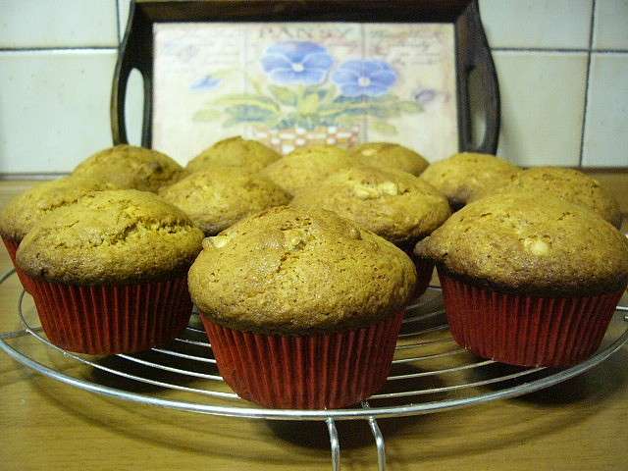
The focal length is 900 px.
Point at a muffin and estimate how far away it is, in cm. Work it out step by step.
Location: (301, 306)
Edges: (189, 271), (395, 336)
Span in the image = sqrt((395 - 189)^2 + (336 - 271)^2) = 216 px
Real span: about 7.5 cm
Depth = focal length * real span / span in the image = 900 * 7.5 / 216 = 31.2 cm
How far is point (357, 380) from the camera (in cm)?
31.5
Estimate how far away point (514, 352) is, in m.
0.335
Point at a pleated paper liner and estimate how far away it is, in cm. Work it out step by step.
Location: (305, 364)
Edges: (219, 366), (392, 360)
Span in the image = sqrt((392 - 219)^2 + (366 - 360)^2) = 173 px
Real span: about 6.0 cm
Depth = focal length * real span / span in the image = 900 * 6.0 / 173 = 31.2 cm
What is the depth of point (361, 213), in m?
0.365
